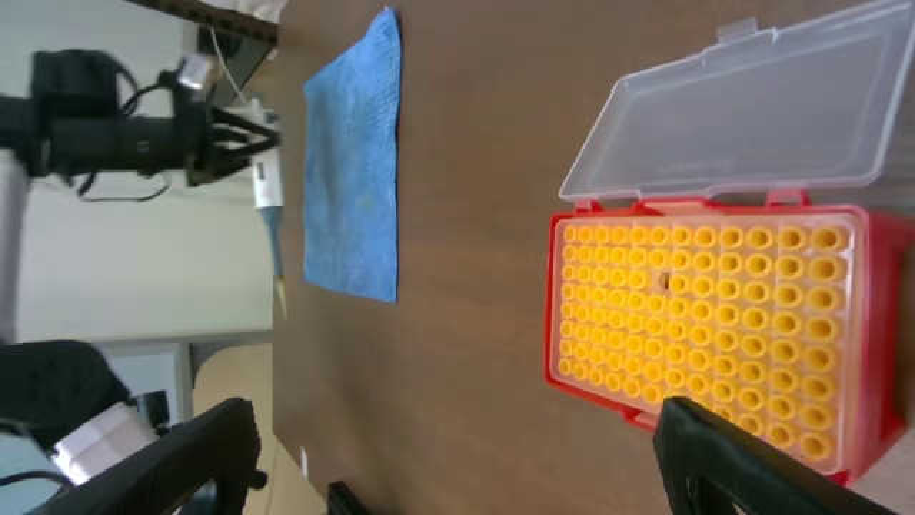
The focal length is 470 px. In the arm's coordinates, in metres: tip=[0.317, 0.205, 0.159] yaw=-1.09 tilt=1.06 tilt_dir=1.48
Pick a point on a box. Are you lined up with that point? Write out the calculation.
Box: pixel (715, 336)
Spot straight below the gripper: (727, 353)
Offset right in the image ≈ -0.004 m
Offset up in the image ≈ 0.005 m
Image right, in the arm's axes = (cos(yaw), sin(yaw)) = (cos(-1.09), sin(-1.09)) = (0.462, -0.887)
Image up, in the arm's axes = (-sin(yaw), cos(yaw)) = (0.887, 0.462)
Move = offset right × image right + offset up × image up = -0.004 × (0.462, -0.887) + 0.005 × (0.887, 0.462) = (0.003, 0.006) m
New position = tip + move = (0.317, 0.205) + (0.003, 0.006) = (0.320, 0.211) m
Length of the move = √(0.003² + 0.006²) = 0.007 m
Lined up (within 0.02 m)? 0.007 < 0.02, so yes
